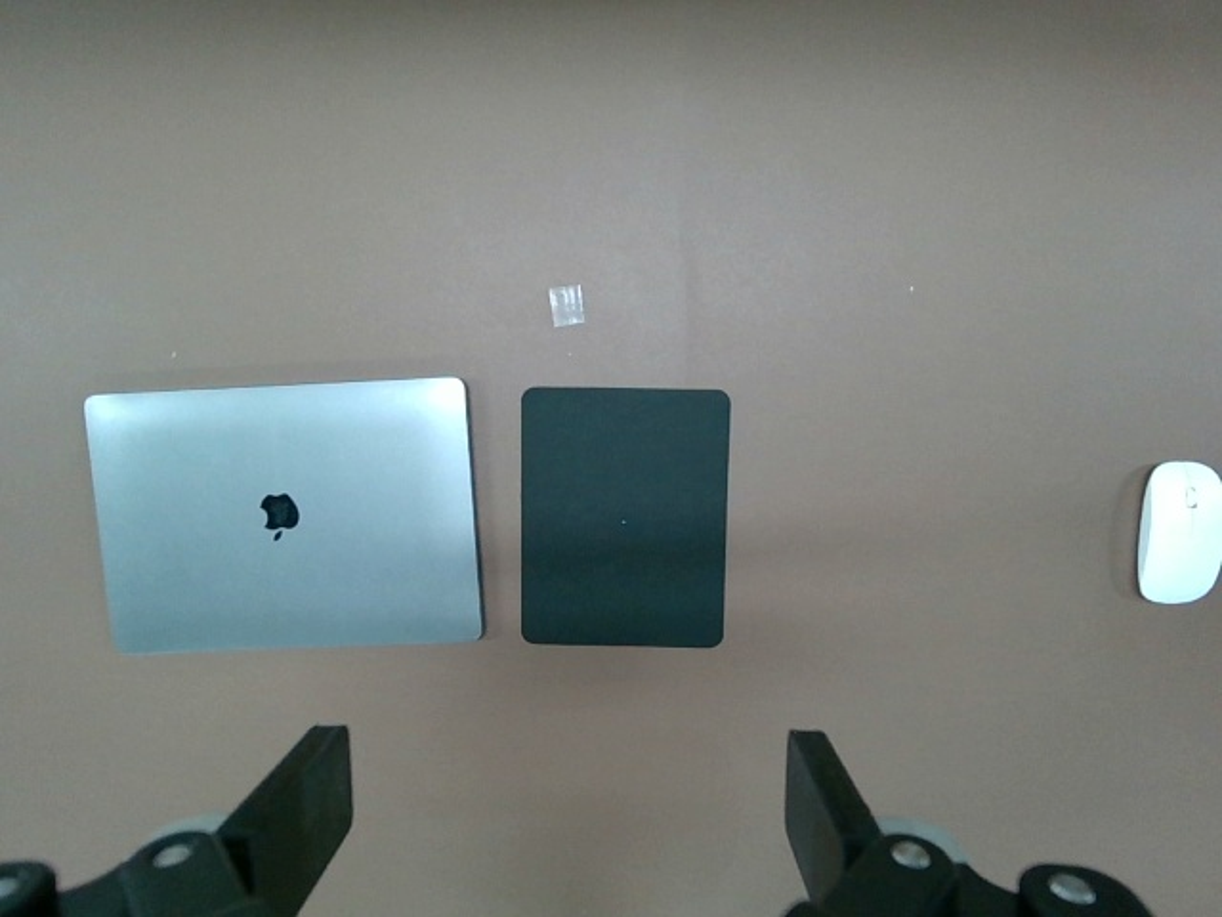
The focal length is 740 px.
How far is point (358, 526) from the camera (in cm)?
58.5
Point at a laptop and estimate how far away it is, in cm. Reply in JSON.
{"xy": [283, 514], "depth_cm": 58.6}
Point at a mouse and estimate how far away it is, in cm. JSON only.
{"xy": [1179, 532], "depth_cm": 57.5}
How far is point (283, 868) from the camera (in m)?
0.122
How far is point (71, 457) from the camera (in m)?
0.596
